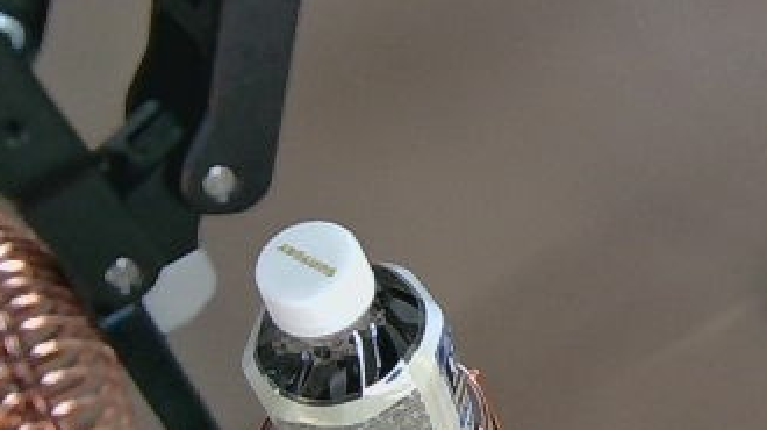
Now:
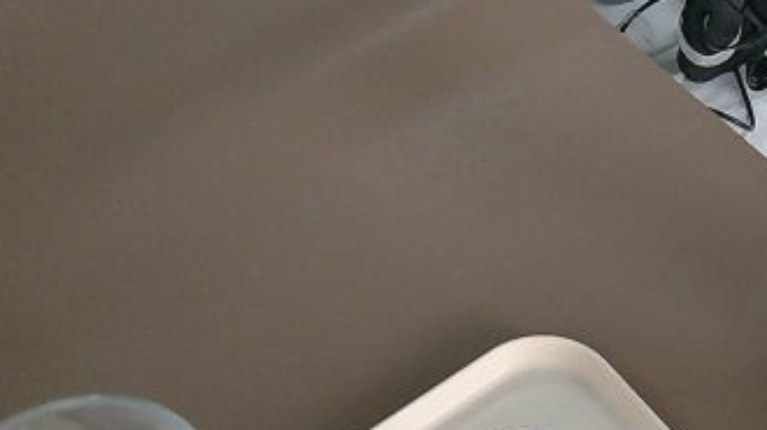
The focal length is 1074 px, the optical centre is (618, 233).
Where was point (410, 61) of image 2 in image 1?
out of view
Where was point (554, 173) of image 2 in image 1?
out of view
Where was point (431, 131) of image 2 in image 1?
out of view
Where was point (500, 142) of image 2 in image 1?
out of view
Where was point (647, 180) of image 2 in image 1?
out of view
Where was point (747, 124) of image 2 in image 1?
out of view
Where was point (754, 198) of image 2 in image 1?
out of view
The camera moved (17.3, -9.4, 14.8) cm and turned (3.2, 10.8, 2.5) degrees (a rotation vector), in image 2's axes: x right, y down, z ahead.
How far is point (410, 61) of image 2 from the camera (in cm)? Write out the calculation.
Match in image 1: out of view, so can't triangulate
Depth by eye ~ 57.1 cm
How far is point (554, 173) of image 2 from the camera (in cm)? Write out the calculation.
Match in image 1: out of view, so can't triangulate
Depth by eye ~ 52.2 cm
